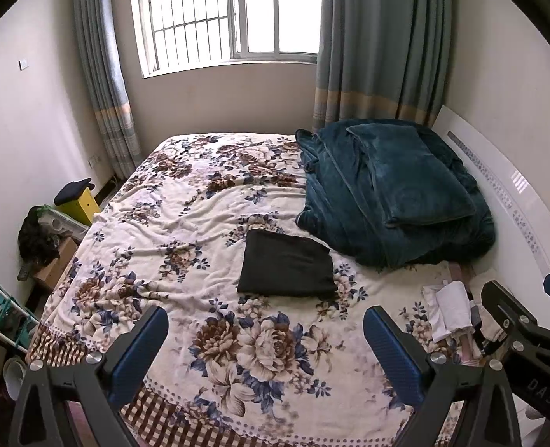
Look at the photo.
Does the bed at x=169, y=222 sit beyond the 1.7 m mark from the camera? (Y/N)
N.

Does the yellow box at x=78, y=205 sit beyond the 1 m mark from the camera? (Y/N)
Y.

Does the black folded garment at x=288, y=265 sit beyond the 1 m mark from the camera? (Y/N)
N.

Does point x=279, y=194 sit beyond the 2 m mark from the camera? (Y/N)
N.

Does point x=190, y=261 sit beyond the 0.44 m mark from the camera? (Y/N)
Y.

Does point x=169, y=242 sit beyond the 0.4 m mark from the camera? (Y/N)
Y.

